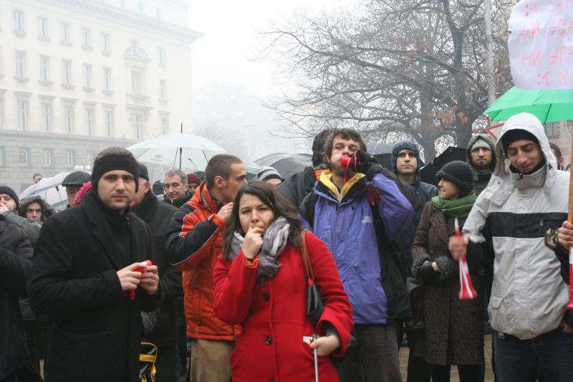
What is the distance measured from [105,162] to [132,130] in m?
64.7

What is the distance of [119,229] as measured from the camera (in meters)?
3.81

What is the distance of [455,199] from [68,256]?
3044 mm

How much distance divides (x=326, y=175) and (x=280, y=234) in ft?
4.08

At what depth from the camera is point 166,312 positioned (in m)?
5.32

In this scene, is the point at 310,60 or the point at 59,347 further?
the point at 310,60

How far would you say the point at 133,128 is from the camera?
67000mm

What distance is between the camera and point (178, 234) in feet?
15.4

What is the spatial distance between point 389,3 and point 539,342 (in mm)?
14642

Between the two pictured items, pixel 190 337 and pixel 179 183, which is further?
pixel 179 183

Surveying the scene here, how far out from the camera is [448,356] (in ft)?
16.4

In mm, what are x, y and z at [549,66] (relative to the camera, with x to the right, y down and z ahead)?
(1595, -755, 3930)

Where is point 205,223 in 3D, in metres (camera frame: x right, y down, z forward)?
(-0.56, 0.23, 4.44)

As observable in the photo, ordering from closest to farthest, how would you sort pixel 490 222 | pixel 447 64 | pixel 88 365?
pixel 88 365 < pixel 490 222 < pixel 447 64

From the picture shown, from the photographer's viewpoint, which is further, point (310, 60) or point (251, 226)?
point (310, 60)

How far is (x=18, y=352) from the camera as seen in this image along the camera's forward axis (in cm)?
414

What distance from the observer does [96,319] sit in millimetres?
3545

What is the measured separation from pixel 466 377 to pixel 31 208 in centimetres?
497

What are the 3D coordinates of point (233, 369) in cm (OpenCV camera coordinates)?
(-29, 98, 356)

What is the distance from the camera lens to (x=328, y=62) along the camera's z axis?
17.1 metres

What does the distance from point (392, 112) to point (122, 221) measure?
14610 mm

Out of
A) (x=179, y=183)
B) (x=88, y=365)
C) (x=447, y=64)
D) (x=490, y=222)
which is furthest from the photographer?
(x=447, y=64)

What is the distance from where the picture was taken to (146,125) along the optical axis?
225 ft
